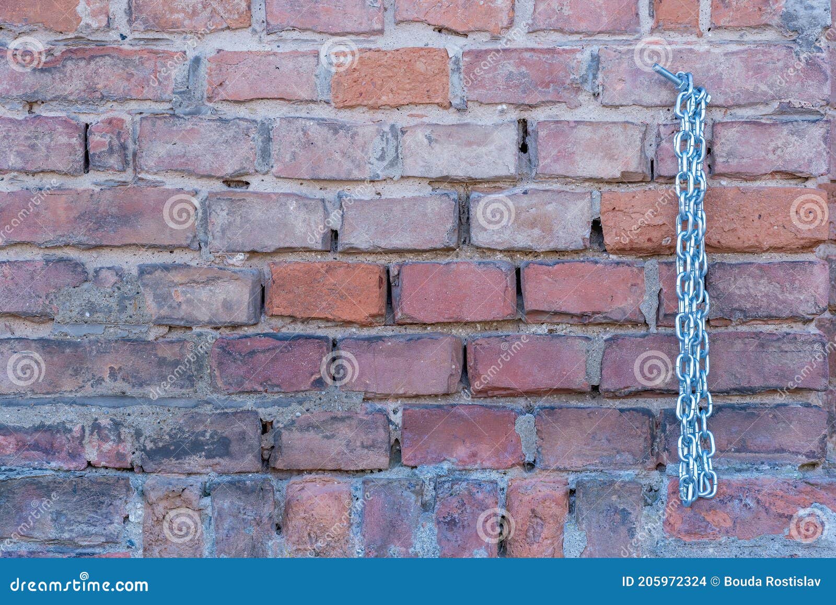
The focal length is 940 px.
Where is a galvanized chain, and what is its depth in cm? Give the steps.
Pixel: (693, 295)
Edges: (686, 73), (689, 505)
Apparent span = sqrt((689 - 686)**2 + (505 - 73)**2) = 432 px
Physical span ~ 45.3 cm
Depth = focal length * physical span / apparent span = 940 * 45.3 / 432 = 98.6 cm
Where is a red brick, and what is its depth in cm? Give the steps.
Pixel: (719, 75)
Edges: (602, 75), (827, 75)
Apparent span = 827 - 602 = 225 px
Physical span ~ 24.7 cm
Depth = focal length * physical span / apparent span = 940 * 24.7 / 225 = 103.2 cm
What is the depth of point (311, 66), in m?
1.040
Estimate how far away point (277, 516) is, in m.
1.038
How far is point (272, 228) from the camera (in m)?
1.040
